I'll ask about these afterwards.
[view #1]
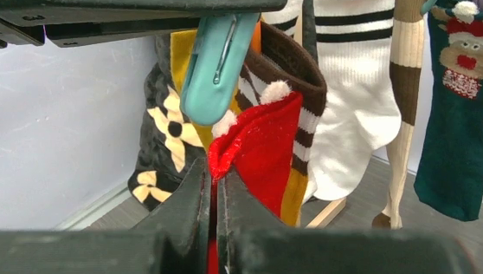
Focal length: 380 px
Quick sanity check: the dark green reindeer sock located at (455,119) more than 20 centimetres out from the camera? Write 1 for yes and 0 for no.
1

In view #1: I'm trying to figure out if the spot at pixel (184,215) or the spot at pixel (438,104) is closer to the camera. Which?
the spot at pixel (184,215)

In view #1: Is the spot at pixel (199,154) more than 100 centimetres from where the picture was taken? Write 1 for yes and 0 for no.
0

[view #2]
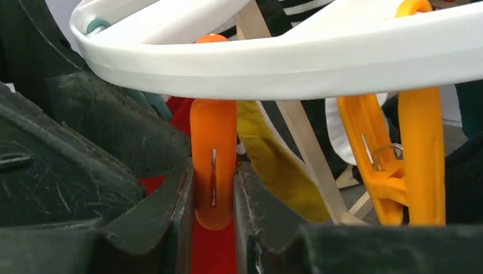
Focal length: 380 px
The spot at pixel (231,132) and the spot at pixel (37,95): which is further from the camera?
the spot at pixel (37,95)

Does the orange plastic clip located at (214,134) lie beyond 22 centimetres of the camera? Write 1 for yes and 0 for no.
0

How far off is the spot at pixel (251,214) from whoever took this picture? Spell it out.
nine centimetres

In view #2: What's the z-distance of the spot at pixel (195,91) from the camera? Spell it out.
eleven centimetres

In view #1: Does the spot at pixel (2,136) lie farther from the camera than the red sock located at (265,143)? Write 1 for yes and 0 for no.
1

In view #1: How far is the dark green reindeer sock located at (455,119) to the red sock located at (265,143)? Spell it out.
thirty-three centimetres

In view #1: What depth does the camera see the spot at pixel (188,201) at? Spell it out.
ten centimetres

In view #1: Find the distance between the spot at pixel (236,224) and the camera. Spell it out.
eight centimetres

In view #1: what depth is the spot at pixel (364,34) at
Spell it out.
thirty-six centimetres

